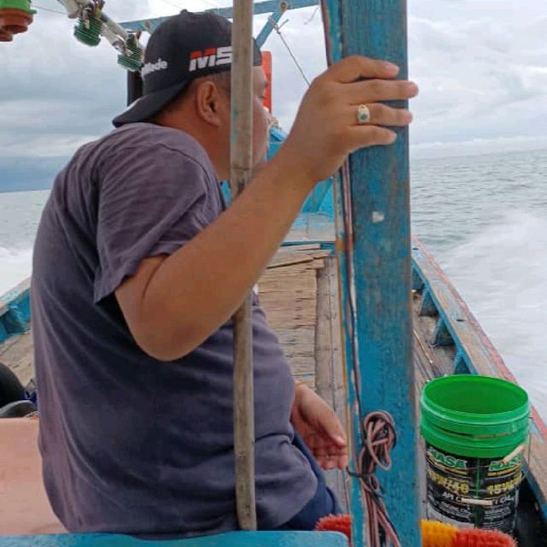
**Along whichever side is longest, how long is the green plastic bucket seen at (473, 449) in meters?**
0.37 metres.

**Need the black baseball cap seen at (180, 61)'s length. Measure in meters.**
0.27 metres.

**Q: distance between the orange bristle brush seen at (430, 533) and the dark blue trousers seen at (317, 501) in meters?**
0.29 metres.

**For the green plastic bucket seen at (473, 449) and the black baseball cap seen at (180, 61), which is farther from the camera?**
The green plastic bucket.

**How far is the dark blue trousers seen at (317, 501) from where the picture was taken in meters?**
1.85 metres.

